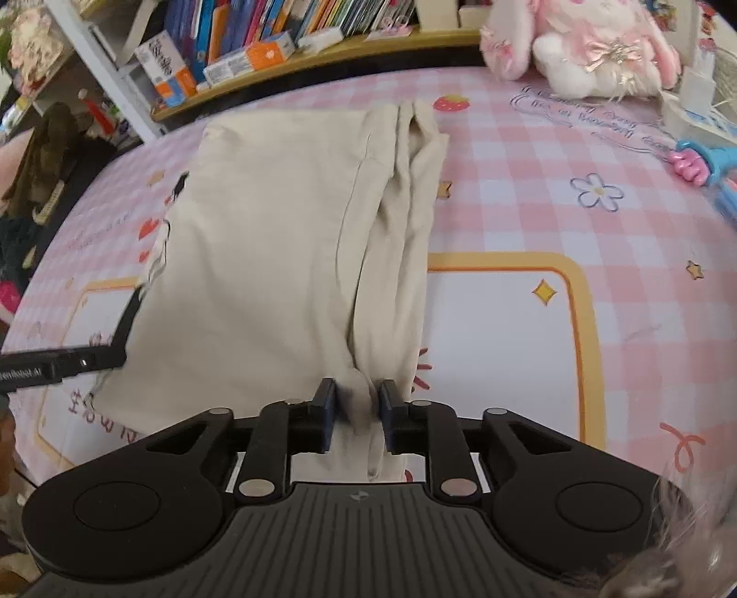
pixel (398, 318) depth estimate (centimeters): 16.3
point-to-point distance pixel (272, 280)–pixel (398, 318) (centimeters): 7.9
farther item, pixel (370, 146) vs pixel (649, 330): pixel (370, 146)
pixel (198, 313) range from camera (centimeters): 20.8
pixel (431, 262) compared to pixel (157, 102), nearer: pixel (431, 262)
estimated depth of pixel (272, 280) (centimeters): 19.7
